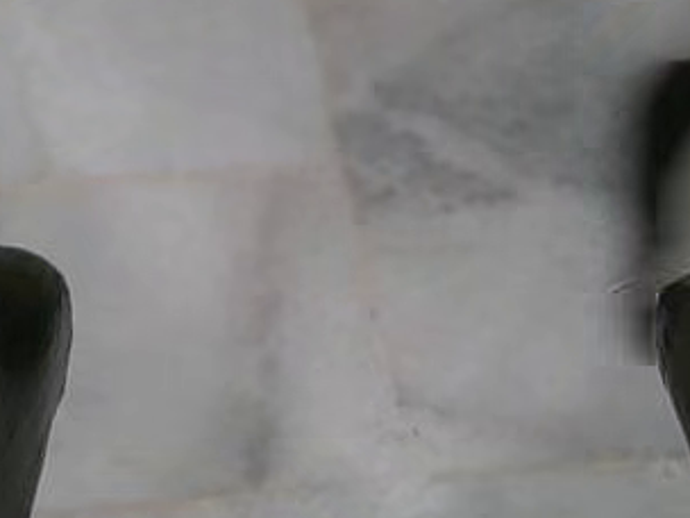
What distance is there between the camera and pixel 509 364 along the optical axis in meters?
0.661

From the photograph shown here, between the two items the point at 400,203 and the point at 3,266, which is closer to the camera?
the point at 3,266

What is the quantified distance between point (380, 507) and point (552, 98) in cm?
33.0

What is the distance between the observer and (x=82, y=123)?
2.272ft

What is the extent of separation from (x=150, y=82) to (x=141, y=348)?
0.205 m

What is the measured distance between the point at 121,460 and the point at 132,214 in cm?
20.6

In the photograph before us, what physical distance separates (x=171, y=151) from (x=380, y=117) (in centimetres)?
16.3

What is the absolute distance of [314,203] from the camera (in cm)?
67.6

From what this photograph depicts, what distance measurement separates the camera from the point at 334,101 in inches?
25.67

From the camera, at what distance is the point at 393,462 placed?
0.696 metres

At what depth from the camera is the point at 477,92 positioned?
0.625m

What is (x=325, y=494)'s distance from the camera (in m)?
0.714

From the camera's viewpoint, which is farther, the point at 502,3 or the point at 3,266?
the point at 502,3

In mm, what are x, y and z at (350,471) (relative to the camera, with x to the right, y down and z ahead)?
(4, 162, 704)

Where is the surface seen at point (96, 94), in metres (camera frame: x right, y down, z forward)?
(-0.190, -0.126, 0.692)

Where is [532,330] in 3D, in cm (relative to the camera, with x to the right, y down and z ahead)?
(13.2, 5.0, 65.6)

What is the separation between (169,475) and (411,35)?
1.291 feet

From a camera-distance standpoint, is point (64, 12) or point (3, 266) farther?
point (64, 12)

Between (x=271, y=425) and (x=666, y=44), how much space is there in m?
0.391

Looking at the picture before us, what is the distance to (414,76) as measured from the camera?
63.3 cm

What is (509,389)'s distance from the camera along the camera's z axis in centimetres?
66.5
